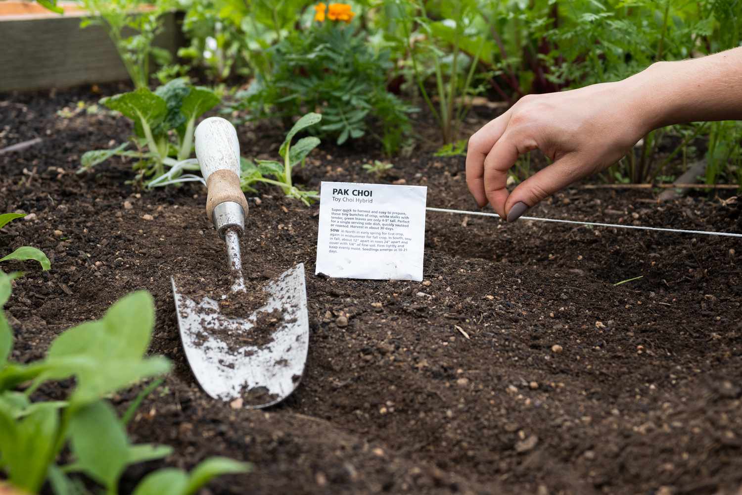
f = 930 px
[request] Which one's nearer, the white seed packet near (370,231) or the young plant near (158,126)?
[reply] The white seed packet is closer.
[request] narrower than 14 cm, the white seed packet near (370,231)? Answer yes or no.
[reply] Yes
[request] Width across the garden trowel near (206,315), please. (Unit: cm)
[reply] Close to 8.3 cm.
